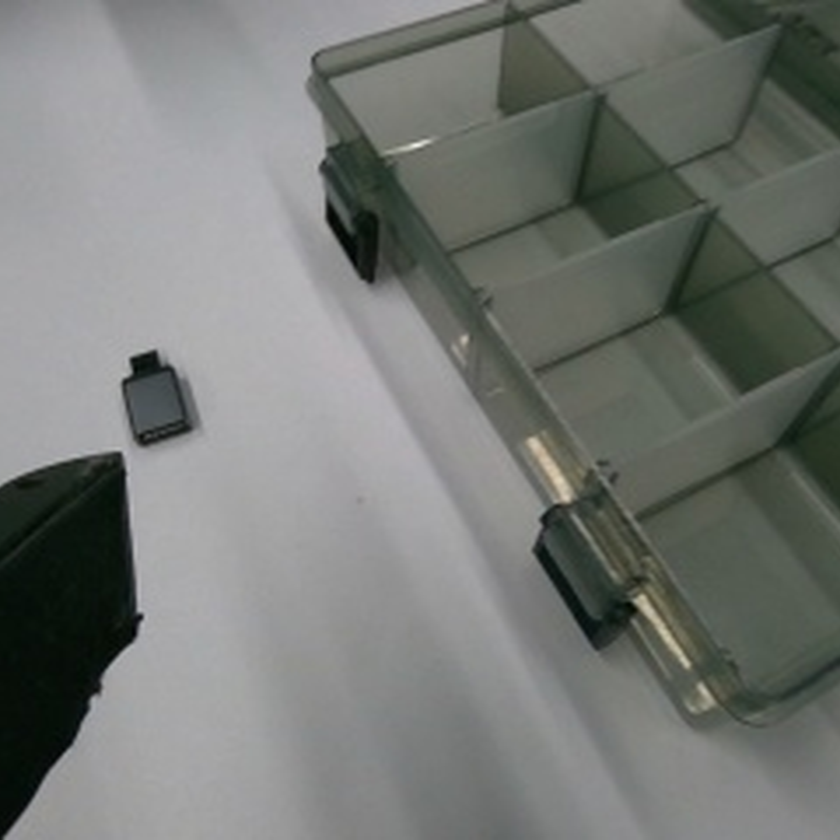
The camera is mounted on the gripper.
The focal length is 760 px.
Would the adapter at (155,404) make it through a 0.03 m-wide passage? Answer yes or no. Yes.
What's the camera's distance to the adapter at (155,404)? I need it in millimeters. 195 mm.
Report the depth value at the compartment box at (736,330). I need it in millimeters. 190 mm.
